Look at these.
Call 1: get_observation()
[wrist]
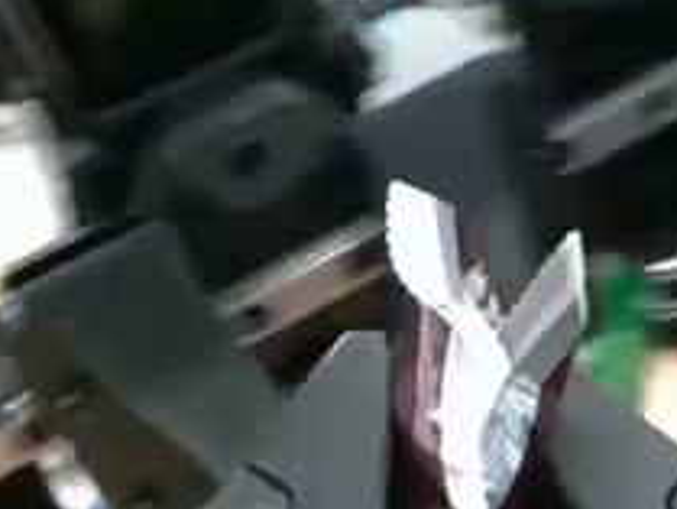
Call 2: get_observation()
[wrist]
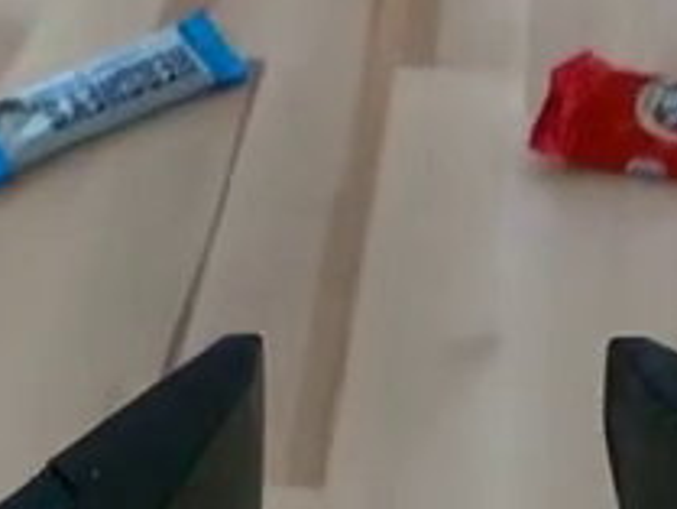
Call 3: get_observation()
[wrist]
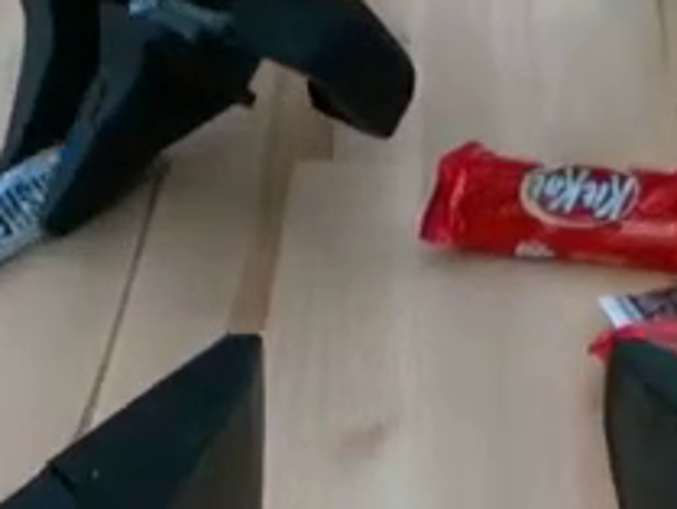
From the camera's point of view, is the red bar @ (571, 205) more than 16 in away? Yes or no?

No

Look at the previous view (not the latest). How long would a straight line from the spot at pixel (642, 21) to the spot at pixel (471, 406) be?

6.7 in

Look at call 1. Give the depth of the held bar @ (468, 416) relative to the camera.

3.2 in

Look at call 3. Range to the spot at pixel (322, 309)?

12.4 in

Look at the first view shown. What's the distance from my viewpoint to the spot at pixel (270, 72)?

7.1 in

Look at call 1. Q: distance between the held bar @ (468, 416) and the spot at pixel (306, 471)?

0.5 in

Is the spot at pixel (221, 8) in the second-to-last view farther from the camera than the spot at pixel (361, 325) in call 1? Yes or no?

Yes

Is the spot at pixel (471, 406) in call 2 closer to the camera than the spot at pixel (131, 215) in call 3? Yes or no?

Yes

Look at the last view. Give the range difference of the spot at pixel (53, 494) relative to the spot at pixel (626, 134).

-11.5 in

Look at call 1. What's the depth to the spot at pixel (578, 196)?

7.8 in

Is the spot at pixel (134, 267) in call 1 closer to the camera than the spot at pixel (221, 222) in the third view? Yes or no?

Yes

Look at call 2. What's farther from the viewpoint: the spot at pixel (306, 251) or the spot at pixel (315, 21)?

The spot at pixel (315, 21)

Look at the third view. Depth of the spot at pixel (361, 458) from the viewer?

11.0 in

